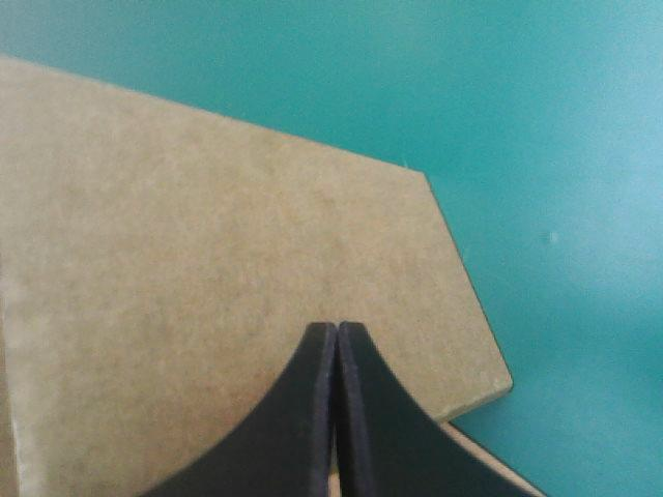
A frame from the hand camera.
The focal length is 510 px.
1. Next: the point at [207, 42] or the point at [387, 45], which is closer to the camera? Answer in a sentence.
Comparing how far the point at [207, 42] and the point at [387, 45] are from the camera, the nearer is the point at [387, 45].
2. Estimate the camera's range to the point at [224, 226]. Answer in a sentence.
The depth at the point at [224, 226] is 13.5 cm.
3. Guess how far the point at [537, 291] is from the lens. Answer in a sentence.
The point at [537, 291] has a depth from the camera of 20.6 cm.
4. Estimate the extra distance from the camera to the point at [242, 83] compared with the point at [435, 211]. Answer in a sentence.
The depth of the point at [242, 83] exceeds that of the point at [435, 211] by 9.9 cm.
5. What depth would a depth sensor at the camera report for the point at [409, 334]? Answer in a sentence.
From the lens, the point at [409, 334] is about 17.0 cm away.
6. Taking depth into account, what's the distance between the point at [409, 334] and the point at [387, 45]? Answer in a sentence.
From the point at [409, 334] to the point at [387, 45] it is 15.6 cm.
